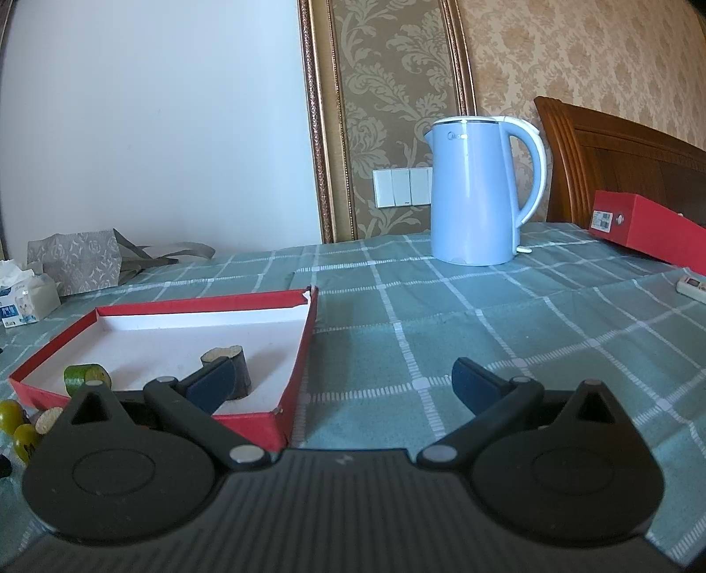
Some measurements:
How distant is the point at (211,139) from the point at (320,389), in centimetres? Approx. 75cm
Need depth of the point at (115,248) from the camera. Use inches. Approx. 21in
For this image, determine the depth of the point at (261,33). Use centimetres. Approx. 67cm
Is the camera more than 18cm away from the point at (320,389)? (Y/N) Y
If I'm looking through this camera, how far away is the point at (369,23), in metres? Approx. 0.62m
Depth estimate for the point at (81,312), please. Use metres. Approx. 0.45m
